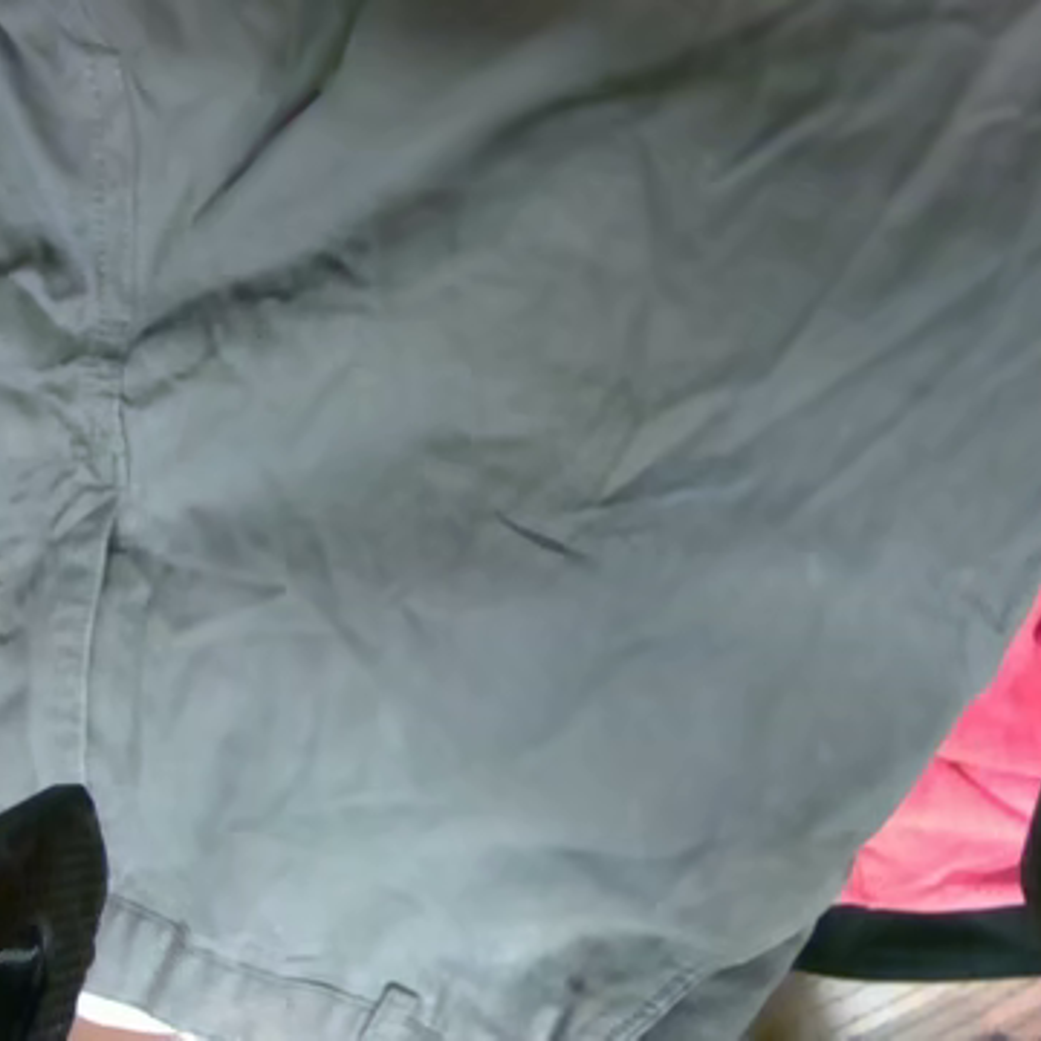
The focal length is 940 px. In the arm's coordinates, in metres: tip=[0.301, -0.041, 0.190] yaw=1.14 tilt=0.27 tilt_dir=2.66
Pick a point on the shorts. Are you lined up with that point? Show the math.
Shorts: pixel (504, 495)
Going straight down, the gripper lands at: (548, 537)
Gap right in the image ~ -0.013 m
Gap up in the image ~ 0.013 m
Image right, in the arm's axes = (cos(yaw), sin(yaw)) = (cos(1.14), sin(1.14)) = (0.418, 0.909)
Image up, in the arm's axes = (-sin(yaw), cos(yaw)) = (-0.909, 0.418)
Move = gap right * image right + gap up * image up = -0.013 * (0.418, 0.909) + 0.013 * (-0.909, 0.418) = (-0.017, -0.006) m
Target = tip + move = (0.301, -0.041) + (-0.017, -0.006) = (0.284, -0.047) m
Length of the move = sqrt((-0.017)**2 + (-0.006)**2) = 0.018 m
Lined up (within 0.02 m)? 0.018 < 0.02, so yes
